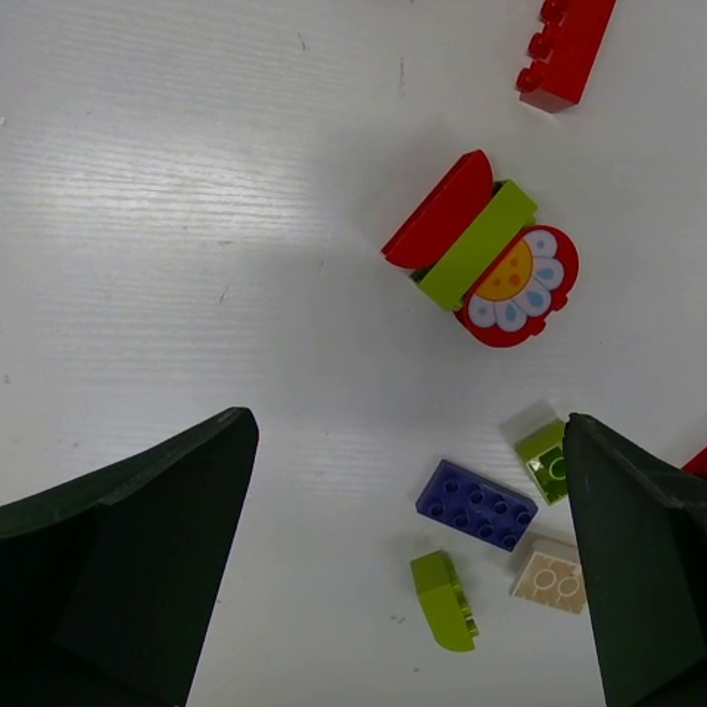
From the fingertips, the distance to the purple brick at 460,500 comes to 7 in.
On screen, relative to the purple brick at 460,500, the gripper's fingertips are higher.
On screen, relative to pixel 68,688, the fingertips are higher.
